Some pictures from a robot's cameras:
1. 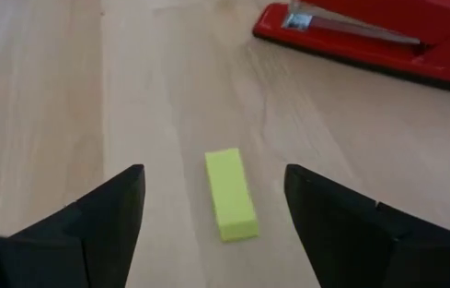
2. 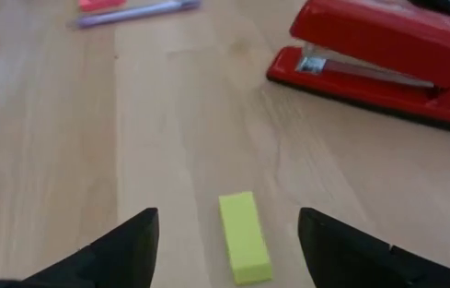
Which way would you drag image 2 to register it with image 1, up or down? up
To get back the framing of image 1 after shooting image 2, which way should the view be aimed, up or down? down
